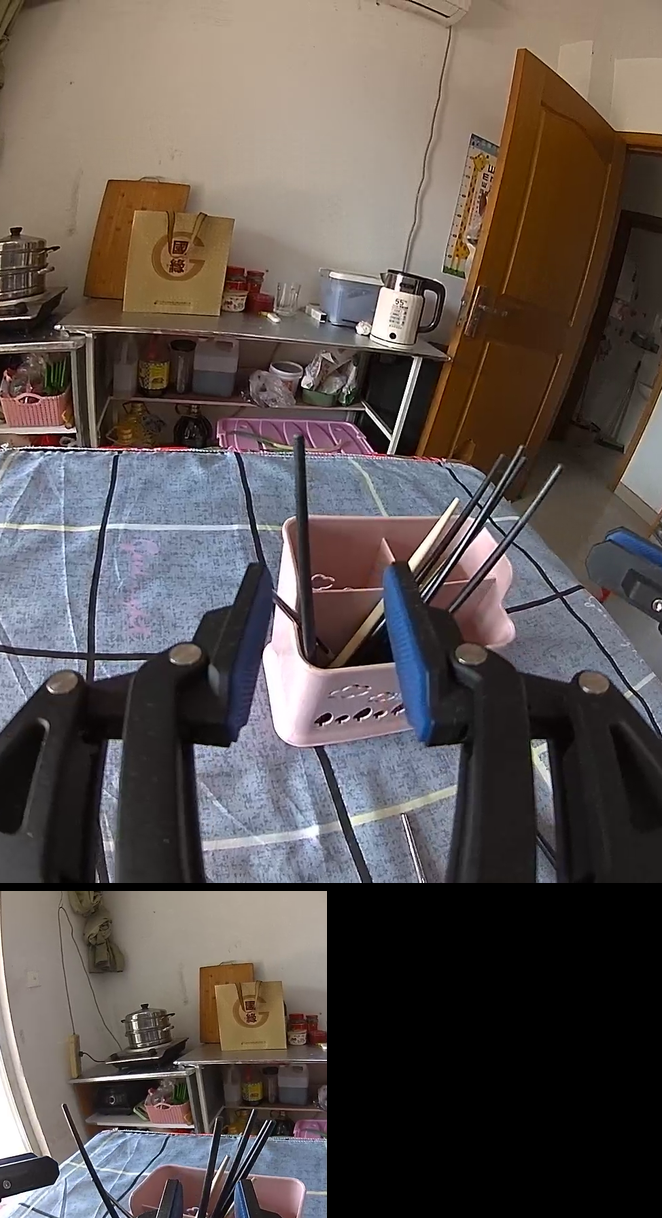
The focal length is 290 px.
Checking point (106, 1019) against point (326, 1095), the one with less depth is point (326, 1095).
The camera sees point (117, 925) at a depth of 179 cm.
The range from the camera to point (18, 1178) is 14 cm.
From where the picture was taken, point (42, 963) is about 144 cm away.
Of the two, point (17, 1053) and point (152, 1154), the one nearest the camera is point (152, 1154).
